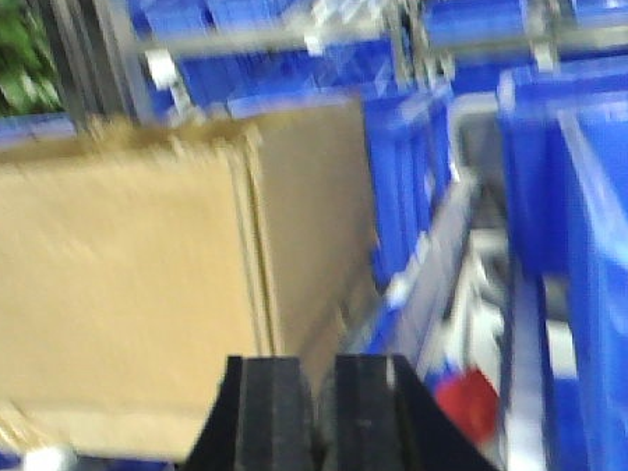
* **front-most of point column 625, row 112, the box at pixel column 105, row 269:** the box at pixel column 105, row 269
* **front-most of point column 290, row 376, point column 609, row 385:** point column 290, row 376
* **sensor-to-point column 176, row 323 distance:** 41.7 cm
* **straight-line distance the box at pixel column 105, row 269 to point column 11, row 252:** 6.3 cm
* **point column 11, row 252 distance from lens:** 42.9 cm
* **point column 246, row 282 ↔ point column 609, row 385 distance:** 19.8 cm
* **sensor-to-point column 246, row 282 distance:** 40.1 cm
